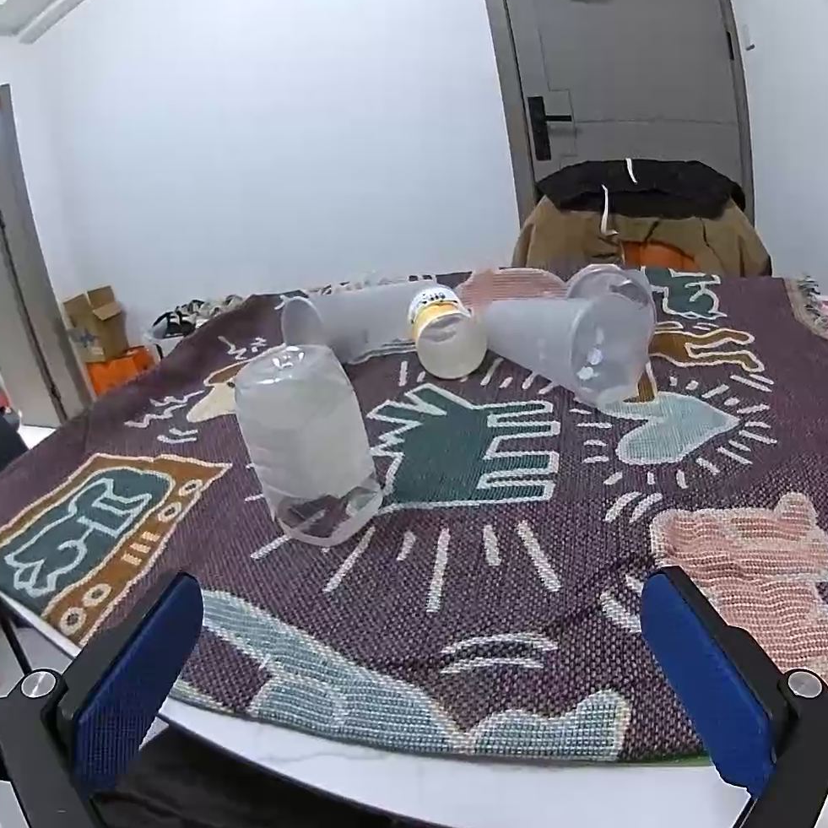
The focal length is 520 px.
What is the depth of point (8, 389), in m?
2.766
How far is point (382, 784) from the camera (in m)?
0.171
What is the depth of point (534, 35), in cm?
142.3
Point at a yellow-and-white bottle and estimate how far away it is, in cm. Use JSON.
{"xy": [445, 343], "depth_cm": 46.6}
